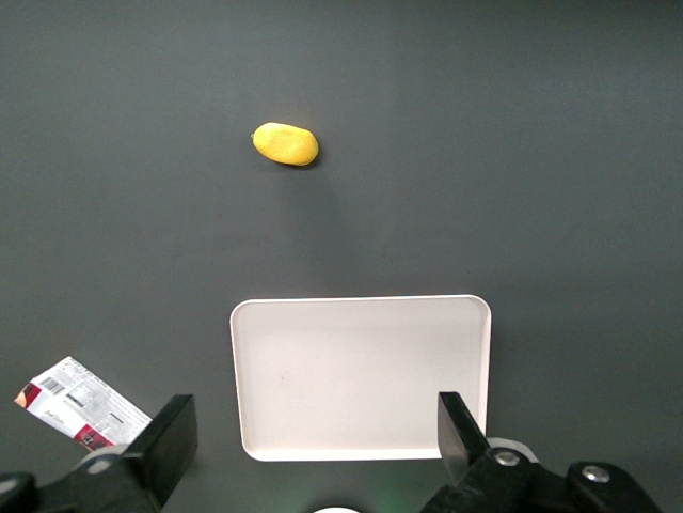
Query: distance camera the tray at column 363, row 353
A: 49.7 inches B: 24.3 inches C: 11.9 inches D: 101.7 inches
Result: B
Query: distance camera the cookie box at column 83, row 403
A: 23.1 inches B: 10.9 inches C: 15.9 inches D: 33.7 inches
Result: A
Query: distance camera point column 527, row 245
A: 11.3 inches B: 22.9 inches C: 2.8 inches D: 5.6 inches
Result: B
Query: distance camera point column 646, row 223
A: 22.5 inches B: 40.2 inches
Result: A
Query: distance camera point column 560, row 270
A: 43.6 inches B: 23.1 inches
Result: B
